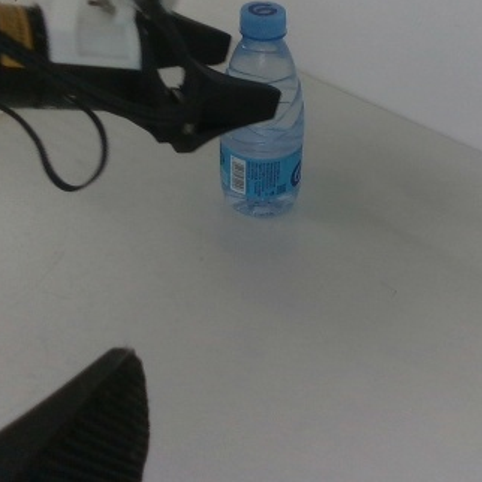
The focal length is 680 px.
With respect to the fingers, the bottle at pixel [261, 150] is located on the left.
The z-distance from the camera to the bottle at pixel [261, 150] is 49.4cm.
